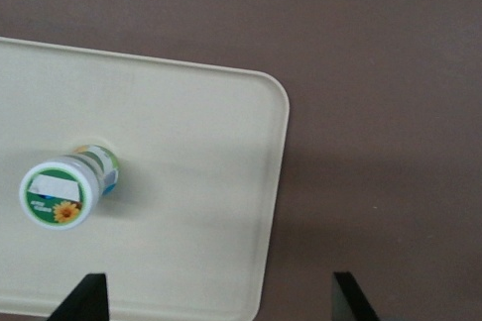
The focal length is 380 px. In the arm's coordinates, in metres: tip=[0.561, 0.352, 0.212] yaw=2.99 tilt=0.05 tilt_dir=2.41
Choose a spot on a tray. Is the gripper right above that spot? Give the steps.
Tray: pixel (191, 153)
Going straight down, the gripper lands at: (226, 163)
Error right in the picture ≈ -0.033 m
Error up in the picture ≈ 0.011 m
Picture right, in the arm's axes = (cos(yaw), sin(yaw)) = (cos(2.99), sin(2.99)) = (-0.989, 0.151)
Picture up, in the arm's axes = (-sin(yaw), cos(yaw)) = (-0.151, -0.989)
Move = error right × picture right + error up × picture up = -0.033 × (-0.989, 0.151) + 0.011 × (-0.151, -0.989) = (0.031, -0.016) m
New position = tip + move = (0.561, 0.352) + (0.031, -0.016) = (0.592, 0.336) m
Distance to move = √(0.031² + (-0.016)²) = 0.035 m
Lined up (within 0.02 m)? 0.035 ≥ 0.02, so no
